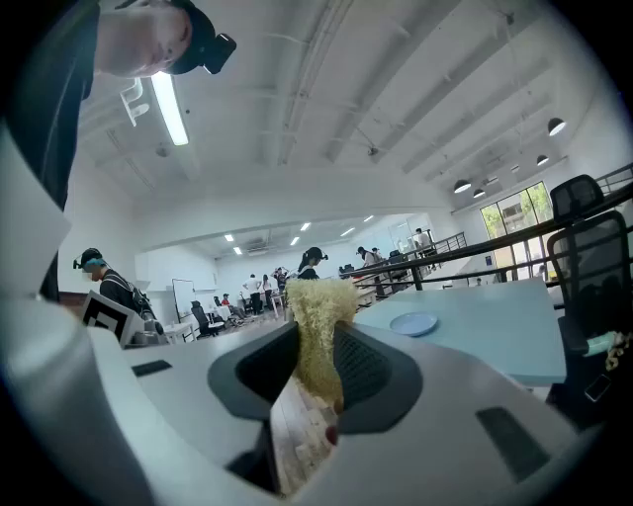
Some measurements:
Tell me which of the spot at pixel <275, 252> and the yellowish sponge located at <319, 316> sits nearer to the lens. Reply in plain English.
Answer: Going with the yellowish sponge located at <319, 316>.
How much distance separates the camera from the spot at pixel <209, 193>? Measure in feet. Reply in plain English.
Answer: I'd say 7.1 feet.
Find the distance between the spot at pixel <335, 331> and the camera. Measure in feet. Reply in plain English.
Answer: The depth is 0.3 feet.
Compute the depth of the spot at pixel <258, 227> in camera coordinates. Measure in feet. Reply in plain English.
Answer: Around 7.9 feet.
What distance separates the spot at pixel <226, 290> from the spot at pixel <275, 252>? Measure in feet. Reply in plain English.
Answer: Roughly 8.4 feet in a straight line.
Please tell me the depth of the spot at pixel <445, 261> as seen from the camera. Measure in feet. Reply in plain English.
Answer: It's roughly 3.6 feet from the lens.
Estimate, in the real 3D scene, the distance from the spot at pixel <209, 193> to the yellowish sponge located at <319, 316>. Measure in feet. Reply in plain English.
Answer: Close to 9.7 feet.
